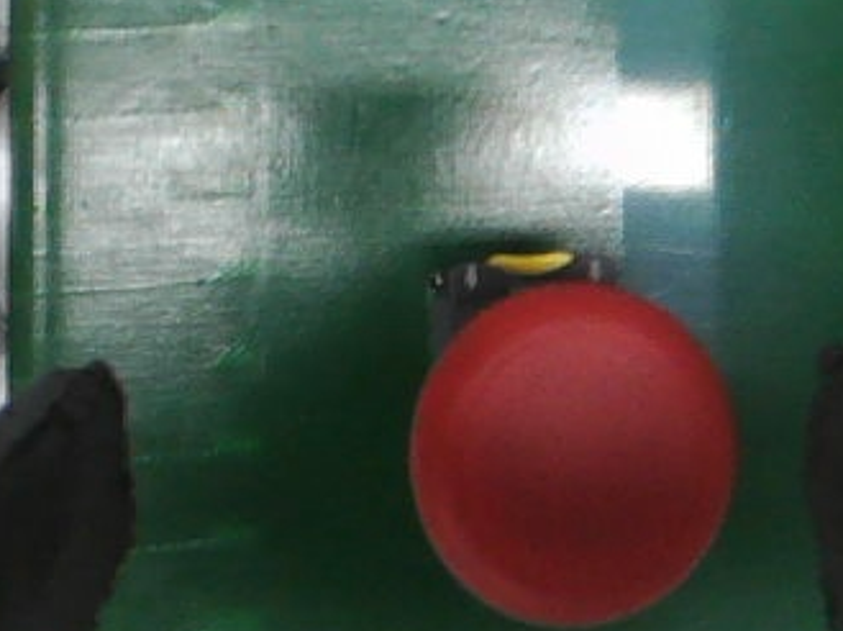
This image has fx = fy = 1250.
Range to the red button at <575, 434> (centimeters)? I'd estimate 16.0 centimeters.
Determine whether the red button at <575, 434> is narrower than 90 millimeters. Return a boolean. True
